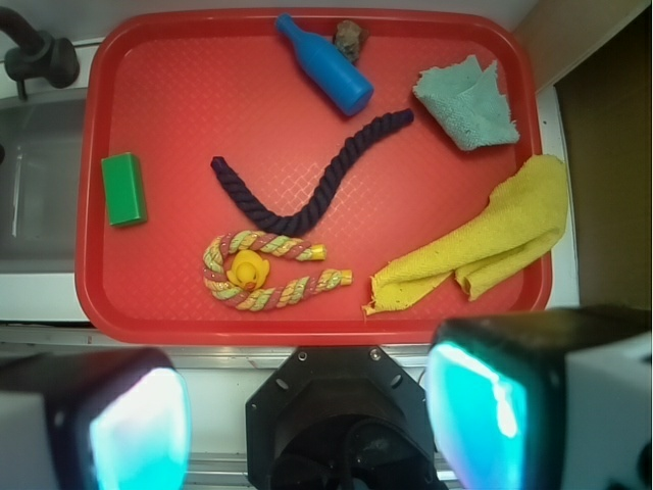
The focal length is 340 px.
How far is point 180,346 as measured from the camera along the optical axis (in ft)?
0.93

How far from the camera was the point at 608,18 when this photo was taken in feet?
0.68

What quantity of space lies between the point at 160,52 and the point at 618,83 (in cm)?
39.9

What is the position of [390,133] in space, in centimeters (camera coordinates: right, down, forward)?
(7.2, -10.5, 30.0)

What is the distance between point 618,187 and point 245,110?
325mm

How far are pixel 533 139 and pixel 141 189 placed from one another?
1.157 ft

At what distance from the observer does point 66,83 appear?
0.972 ft

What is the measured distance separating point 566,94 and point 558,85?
0.049ft

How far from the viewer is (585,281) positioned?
0.959ft

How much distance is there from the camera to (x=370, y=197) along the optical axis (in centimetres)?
29.5

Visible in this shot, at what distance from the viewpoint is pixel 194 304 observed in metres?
0.28

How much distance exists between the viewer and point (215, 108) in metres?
0.30

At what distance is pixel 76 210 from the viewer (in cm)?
29.0

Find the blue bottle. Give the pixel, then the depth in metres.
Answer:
[327, 65], 0.278 metres

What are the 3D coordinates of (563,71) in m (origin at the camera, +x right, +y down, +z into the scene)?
(0.218, -0.153, 0.266)
